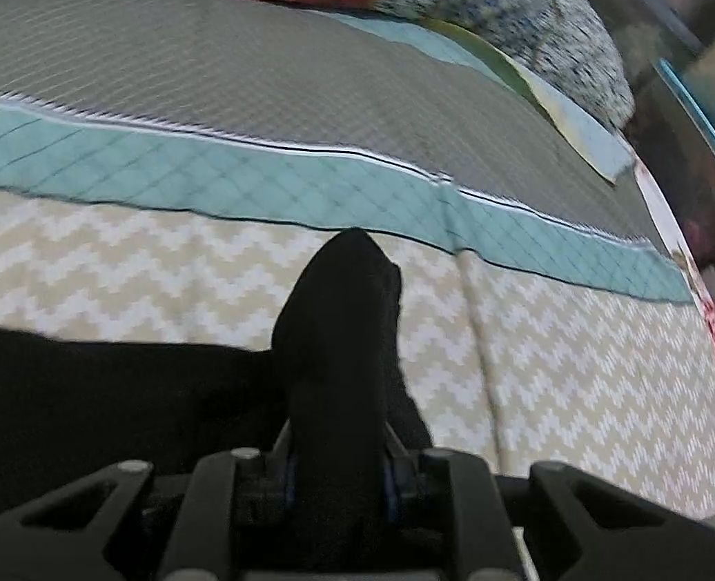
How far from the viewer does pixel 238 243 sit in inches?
13.64

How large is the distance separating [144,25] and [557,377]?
49.3 cm

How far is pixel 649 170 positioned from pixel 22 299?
3.084ft

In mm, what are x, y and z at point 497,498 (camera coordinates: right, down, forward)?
(24, 35, 79)

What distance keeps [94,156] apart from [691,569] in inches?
15.23

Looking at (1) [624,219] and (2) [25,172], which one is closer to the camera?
(2) [25,172]

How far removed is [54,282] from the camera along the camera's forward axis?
271mm

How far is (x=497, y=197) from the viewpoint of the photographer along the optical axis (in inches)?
19.95

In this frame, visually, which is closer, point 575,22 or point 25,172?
point 25,172

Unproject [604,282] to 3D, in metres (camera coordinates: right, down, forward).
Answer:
(0.275, -0.011, 0.528)

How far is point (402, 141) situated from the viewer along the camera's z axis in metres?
0.476

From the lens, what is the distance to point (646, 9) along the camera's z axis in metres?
0.807

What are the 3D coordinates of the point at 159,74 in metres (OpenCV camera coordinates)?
(-0.168, -0.187, 0.392)

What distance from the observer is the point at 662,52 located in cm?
79.2

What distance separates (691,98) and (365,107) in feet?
2.127

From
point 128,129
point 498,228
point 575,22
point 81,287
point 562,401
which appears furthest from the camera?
point 575,22

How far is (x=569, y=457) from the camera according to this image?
376mm

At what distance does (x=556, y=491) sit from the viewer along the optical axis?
0.261ft

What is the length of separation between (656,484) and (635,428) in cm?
6.0

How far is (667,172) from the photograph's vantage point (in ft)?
2.592

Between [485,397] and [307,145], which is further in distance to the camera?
[307,145]

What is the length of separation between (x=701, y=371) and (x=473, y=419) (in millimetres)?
388

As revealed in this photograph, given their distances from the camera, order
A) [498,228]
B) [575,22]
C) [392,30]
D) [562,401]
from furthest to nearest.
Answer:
[575,22], [392,30], [498,228], [562,401]
